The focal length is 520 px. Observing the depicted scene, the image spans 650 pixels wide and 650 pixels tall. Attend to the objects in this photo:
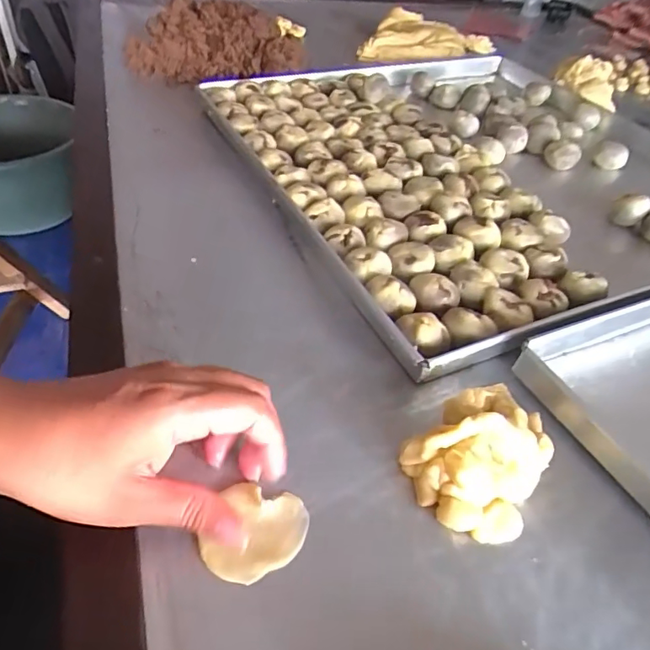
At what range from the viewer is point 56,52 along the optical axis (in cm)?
198.0

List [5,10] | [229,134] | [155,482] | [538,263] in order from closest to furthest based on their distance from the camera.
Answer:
[155,482]
[538,263]
[229,134]
[5,10]

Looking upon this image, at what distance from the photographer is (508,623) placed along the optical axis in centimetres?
25.9

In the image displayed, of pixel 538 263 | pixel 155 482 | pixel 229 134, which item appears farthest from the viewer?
pixel 229 134

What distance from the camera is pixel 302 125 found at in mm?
593

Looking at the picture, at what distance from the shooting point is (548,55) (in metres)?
1.014

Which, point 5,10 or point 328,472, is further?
point 5,10

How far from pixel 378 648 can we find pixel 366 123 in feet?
1.758

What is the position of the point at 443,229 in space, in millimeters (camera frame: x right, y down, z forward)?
(107, -87, 472)

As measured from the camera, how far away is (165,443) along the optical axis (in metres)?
0.244

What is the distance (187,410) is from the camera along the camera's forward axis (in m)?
0.247

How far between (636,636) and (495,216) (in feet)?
1.137

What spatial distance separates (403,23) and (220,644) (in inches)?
38.38

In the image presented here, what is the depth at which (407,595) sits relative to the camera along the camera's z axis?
10.42 inches

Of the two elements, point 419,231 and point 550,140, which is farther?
point 550,140

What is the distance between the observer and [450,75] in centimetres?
81.4

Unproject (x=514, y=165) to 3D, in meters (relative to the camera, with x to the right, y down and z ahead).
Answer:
(0.230, -0.194, 0.633)

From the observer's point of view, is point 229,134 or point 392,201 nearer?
point 392,201

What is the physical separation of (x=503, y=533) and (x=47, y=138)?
1722 millimetres

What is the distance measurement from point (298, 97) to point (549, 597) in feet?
1.983

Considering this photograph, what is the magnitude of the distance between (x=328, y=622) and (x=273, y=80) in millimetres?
639

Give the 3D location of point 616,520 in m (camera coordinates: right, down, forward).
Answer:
(0.171, 0.115, 0.306)

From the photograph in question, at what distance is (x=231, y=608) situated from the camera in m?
0.254
